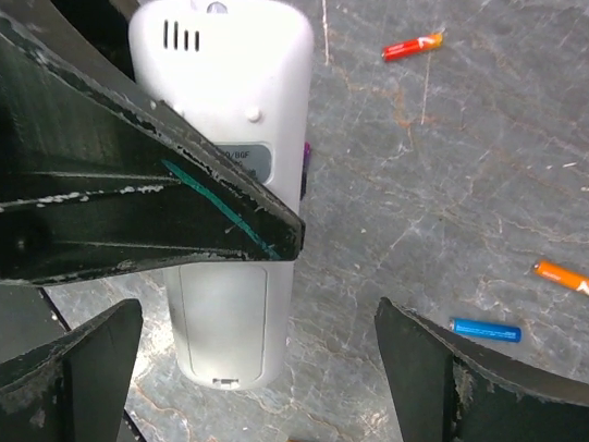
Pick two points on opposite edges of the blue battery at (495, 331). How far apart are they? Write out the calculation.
Real span ≈ 4.3 cm
Endpoints: (449, 324), (520, 335)
Span in the image = √((520 - 449)² + (335 - 324)²) = 72 px
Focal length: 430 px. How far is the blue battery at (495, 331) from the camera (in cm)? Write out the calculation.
Distance = focal length · real span / span in the image = 430 · 4.3 / 72 = 25.7 cm
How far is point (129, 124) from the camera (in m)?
0.094
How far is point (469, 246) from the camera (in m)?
0.293
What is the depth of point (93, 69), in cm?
8.7
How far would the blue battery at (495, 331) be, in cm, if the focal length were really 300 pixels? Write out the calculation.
Distance = focal length · real span / span in the image = 300 · 4.3 / 72 = 17.9 cm
